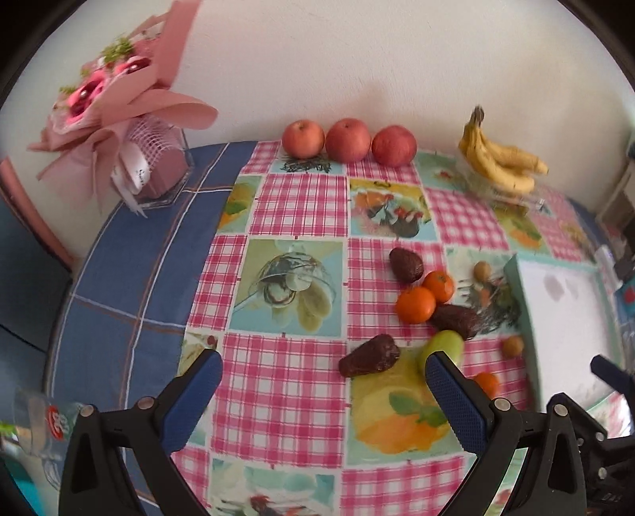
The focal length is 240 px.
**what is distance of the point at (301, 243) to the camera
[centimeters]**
Close to 28.4 centimeters.

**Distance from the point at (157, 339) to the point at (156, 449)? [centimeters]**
Somewhere around 22.7 centimeters.

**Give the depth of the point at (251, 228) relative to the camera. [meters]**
The camera is 0.295 meters from the point at (251, 228).

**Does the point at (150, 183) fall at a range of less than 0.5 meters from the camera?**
yep

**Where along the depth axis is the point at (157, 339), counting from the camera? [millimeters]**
Around 222 millimeters.

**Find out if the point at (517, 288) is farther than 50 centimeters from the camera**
nope

